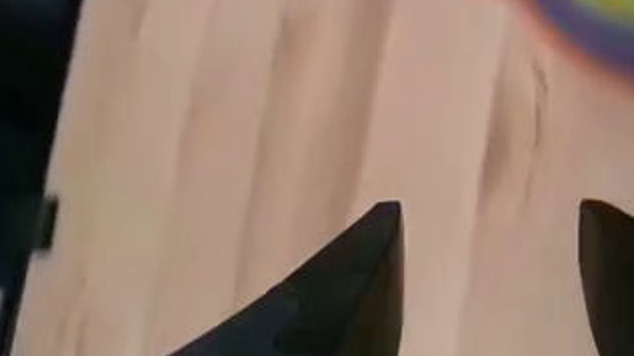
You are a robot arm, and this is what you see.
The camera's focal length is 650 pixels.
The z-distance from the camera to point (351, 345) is 6.6 centimeters.
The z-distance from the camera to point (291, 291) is 7.5 centimeters.
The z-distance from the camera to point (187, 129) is 25.9 centimeters.
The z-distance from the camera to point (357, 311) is 6.9 centimeters.
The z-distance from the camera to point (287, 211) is 21.7 centimeters.
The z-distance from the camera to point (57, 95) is 34.5 centimeters.
